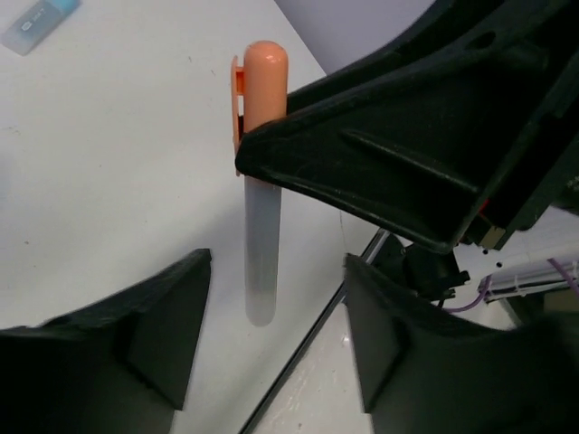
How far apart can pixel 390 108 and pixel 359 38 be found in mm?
666

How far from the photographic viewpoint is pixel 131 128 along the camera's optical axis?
0.416 meters

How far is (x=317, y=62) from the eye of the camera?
753 mm

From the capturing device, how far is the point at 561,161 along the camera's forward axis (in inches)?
4.28

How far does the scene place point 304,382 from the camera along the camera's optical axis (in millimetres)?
438

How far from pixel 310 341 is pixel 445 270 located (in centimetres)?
20.4

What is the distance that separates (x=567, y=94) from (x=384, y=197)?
58 millimetres

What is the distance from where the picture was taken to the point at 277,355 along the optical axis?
43.2 cm

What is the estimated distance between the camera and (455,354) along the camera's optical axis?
4.6 cm

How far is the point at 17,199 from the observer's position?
0.323 meters

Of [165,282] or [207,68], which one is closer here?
[165,282]

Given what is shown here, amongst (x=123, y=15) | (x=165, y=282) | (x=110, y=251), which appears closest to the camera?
(x=165, y=282)

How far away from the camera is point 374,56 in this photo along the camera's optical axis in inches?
5.20

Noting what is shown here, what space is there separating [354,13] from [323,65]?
0.117m

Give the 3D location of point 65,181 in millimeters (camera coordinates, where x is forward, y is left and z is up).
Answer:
(353, 224, 39)

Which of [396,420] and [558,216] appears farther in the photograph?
[558,216]

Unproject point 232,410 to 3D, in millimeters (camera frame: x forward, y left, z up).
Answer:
(377, 60, -204)

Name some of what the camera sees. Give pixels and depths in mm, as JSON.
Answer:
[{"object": "cloudy white plastic barrel", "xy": [262, 244], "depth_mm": 139}]
